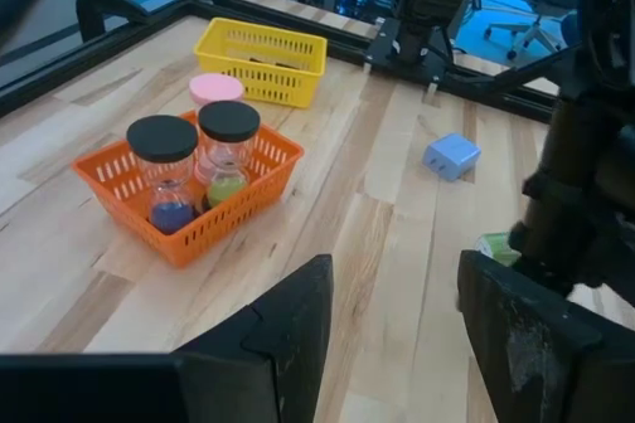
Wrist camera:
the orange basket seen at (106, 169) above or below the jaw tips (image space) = Above
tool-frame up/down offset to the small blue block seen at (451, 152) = Down by 6 centimeters
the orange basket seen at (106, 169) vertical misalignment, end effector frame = Down by 3 centimeters
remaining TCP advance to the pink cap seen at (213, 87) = 25 centimeters
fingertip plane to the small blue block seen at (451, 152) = 37 centimeters
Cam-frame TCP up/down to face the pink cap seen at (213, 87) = Up
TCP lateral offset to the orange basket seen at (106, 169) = Left by 22 centimeters
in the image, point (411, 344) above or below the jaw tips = Below
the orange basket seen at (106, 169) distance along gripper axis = 22 centimeters
